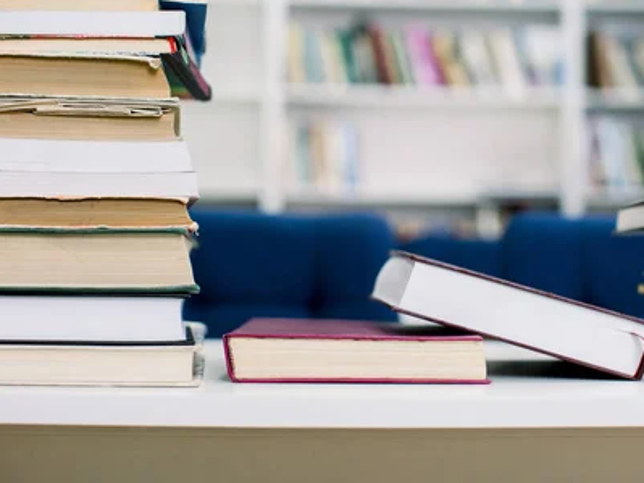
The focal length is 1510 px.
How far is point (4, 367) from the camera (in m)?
1.11
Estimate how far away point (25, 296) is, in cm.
111.9
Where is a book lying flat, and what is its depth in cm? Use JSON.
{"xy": [517, 314], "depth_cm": 114.3}
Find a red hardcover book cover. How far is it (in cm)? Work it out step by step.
Location: (342, 335)
Edge pixels: (223, 341), (481, 344)
Size in pixels = sqrt((481 - 223)**2 + (344 - 341)**2) = 258 px
Real size ~ 19.6 cm
Depth = focal length * real size / size in pixels = 1510 * 19.6 / 258 = 114.7 cm
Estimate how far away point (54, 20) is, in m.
1.15
